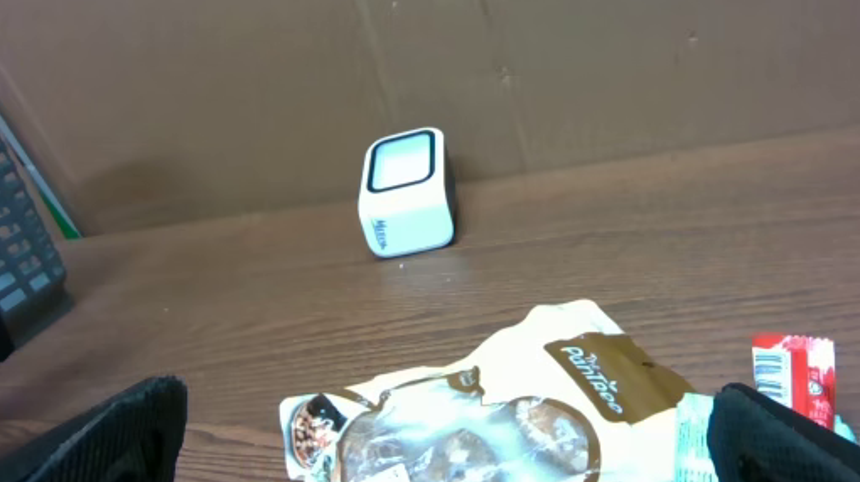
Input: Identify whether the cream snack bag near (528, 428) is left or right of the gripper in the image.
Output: Right, that's it.
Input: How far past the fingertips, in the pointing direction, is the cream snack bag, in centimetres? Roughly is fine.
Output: 14 centimetres more.
